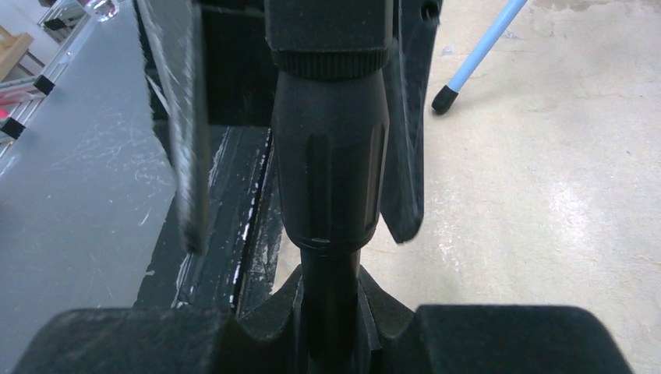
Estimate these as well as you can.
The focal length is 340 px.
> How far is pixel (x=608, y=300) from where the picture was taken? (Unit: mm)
Looks like 238 mm.
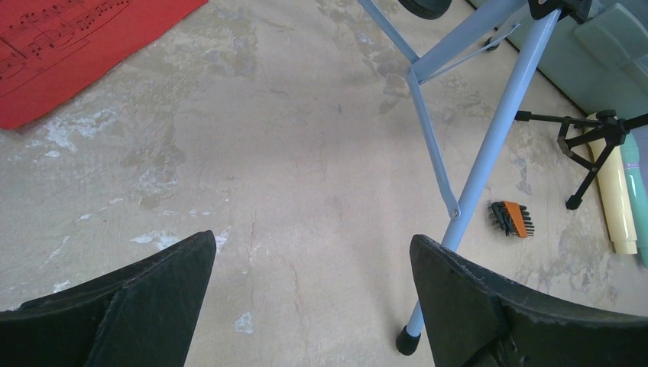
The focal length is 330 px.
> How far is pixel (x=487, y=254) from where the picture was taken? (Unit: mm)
Looks like 410 mm.
